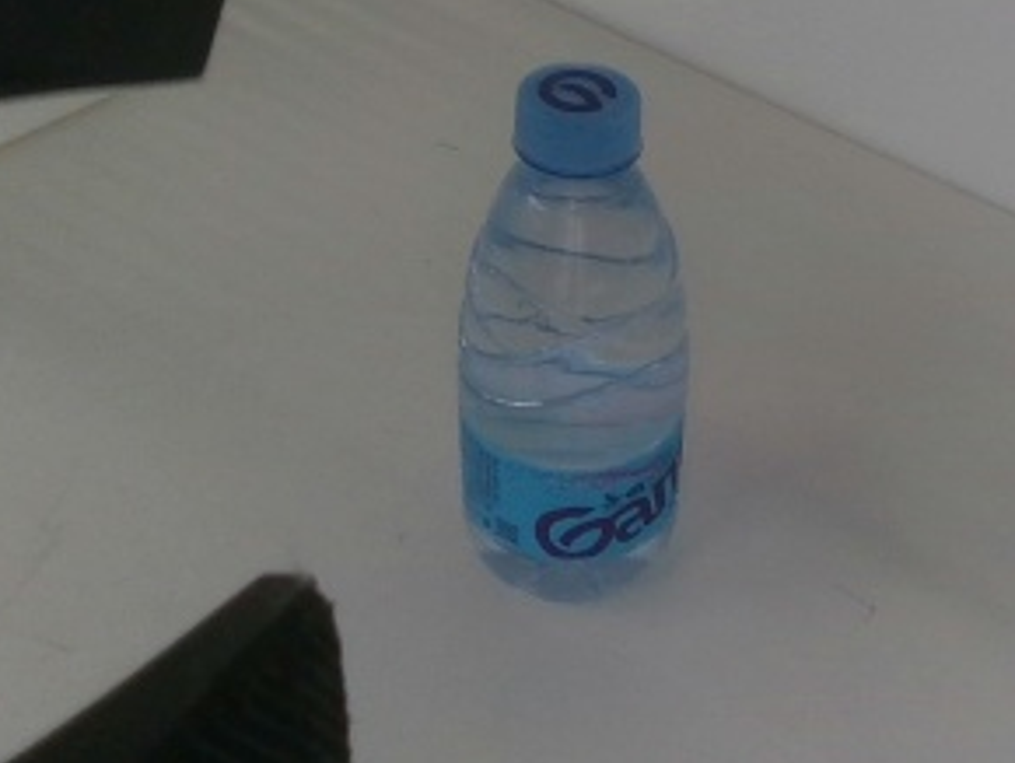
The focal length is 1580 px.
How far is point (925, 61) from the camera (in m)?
0.646
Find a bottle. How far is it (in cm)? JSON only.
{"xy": [572, 316], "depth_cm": 41.0}
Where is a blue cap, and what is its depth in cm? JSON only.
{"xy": [579, 106], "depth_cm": 39.0}
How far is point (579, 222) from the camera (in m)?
0.397
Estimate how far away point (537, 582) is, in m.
0.470
